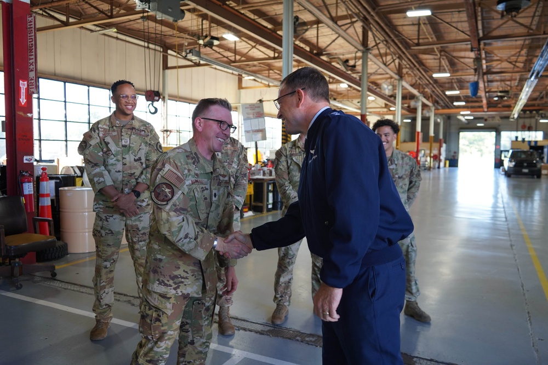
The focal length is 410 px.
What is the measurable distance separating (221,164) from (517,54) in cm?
1960

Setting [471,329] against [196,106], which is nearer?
[196,106]

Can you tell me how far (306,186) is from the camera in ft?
5.93

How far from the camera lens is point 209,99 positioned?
2.24 m

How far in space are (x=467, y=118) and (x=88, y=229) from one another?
4092 cm

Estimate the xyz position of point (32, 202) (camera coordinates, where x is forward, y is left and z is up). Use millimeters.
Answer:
(5211, 3043, -248)

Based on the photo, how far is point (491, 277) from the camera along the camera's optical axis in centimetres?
500

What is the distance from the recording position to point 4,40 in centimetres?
491

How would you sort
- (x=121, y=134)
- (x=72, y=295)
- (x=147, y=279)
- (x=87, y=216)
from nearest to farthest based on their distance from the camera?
(x=147, y=279)
(x=121, y=134)
(x=72, y=295)
(x=87, y=216)

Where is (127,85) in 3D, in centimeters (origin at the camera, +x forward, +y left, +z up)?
(339, 119, 80)

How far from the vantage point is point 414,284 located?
149 inches

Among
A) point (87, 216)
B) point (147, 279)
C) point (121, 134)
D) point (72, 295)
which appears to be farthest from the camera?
point (87, 216)

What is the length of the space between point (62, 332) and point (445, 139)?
1697 inches

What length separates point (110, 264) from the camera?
329cm

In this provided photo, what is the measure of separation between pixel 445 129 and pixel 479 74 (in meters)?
26.4

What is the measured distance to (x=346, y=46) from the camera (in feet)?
57.4

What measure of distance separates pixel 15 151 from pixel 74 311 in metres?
2.44

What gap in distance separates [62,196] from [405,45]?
13.5 m

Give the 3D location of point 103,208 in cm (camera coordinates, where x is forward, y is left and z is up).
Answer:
(329, 135, -20)

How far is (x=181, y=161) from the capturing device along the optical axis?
211 cm

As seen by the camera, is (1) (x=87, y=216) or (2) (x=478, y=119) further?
(2) (x=478, y=119)

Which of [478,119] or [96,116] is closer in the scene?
[96,116]

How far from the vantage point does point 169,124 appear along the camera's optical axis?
20.8 m
